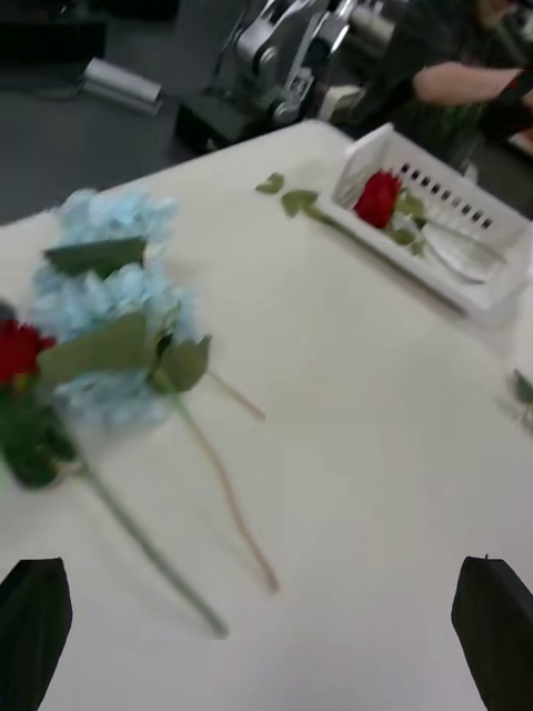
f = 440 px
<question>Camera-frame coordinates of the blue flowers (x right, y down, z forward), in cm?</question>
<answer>(-13.0, -4.7, 36.9)</answer>
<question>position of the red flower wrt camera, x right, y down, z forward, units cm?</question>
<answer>(19.6, -27.5, 75.3)</answer>
